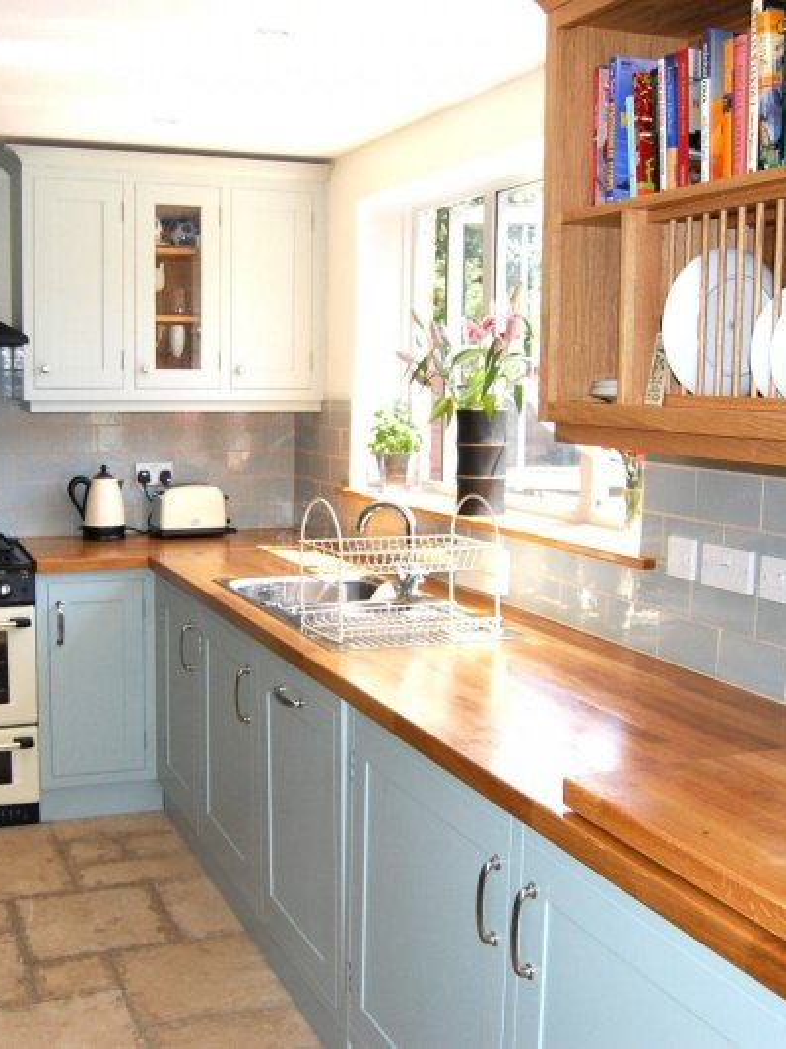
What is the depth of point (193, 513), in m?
4.785
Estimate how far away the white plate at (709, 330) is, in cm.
221.1
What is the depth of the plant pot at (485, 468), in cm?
365.4
